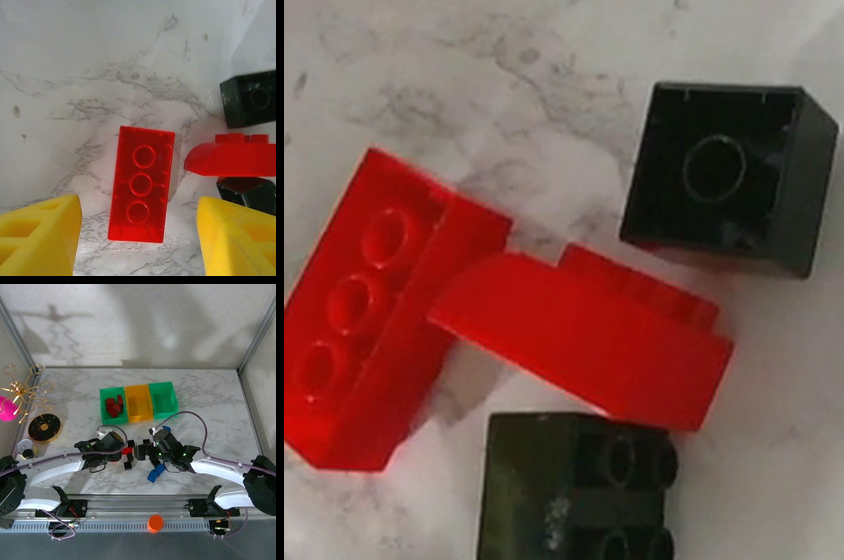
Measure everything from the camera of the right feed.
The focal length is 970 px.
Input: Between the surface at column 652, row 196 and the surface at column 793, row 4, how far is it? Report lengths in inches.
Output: 2.2 in
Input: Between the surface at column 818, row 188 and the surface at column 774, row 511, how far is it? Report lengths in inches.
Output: 2.4 in
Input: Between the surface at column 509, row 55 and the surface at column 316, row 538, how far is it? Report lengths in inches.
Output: 4.8 in
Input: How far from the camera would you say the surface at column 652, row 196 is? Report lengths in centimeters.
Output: 18.0 cm
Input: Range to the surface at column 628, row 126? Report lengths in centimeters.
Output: 21.5 cm
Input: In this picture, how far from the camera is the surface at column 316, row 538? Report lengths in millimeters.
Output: 242 mm
